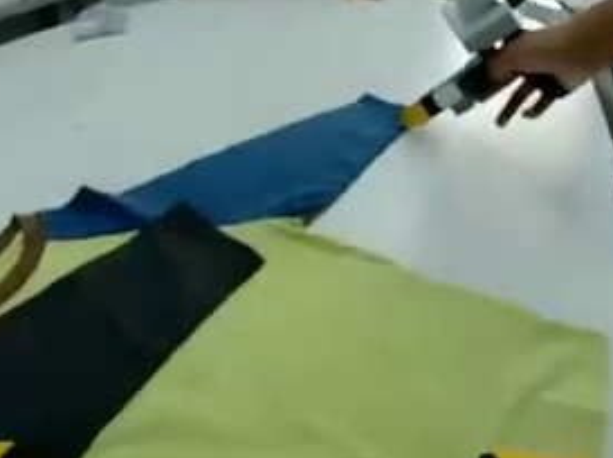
**Judge whether the surface at <582, 394> lies more than 140 mm away from the camera. (Y/N)**
Y

**The surface at <50, 364> further away than the surface at <223, 306>? (Y/N)**
N

**From the camera, how far is the surface at <396, 59>?**
787 mm

